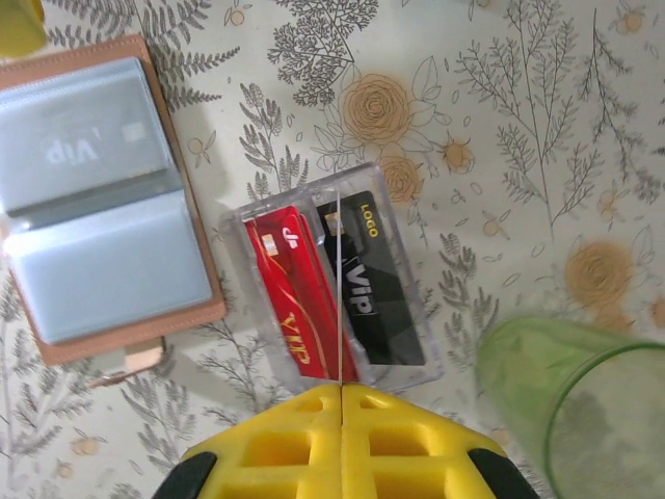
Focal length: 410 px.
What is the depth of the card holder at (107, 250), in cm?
21.9
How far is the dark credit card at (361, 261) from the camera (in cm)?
20.0
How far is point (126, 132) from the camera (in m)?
0.211
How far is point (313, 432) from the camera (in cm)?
6.9
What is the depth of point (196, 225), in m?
0.224
